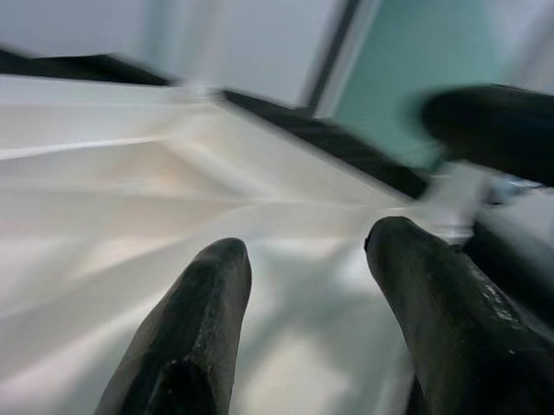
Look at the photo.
1. Is it the spot at pixel (279, 31) or the spot at pixel (440, 254) that's farther from the camera?
The spot at pixel (279, 31).
2. i need the depth for the spot at pixel (465, 323)
Roughly 6.0 centimeters.
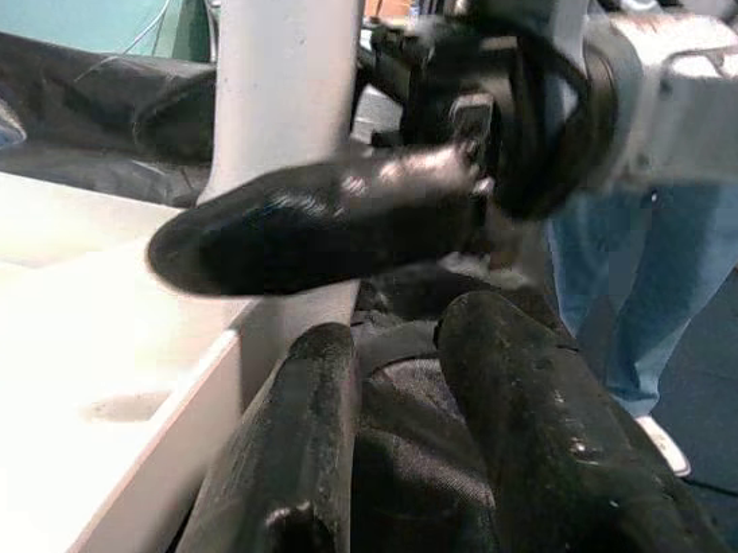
3. Is it the spot at pixel (579, 168) or the spot at pixel (150, 217) that's farther from the camera?
The spot at pixel (150, 217).
4. i need the depth for the spot at pixel (560, 179)
Roughly 16.0 centimeters.
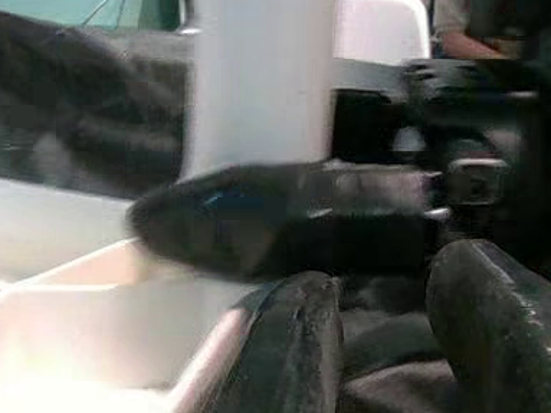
5. Is it the spot at pixel (169, 243) or the spot at pixel (462, 356) that's farther from the camera?
The spot at pixel (169, 243).
6. i need the depth for the spot at pixel (207, 239)
Roughly 12.9 centimeters.
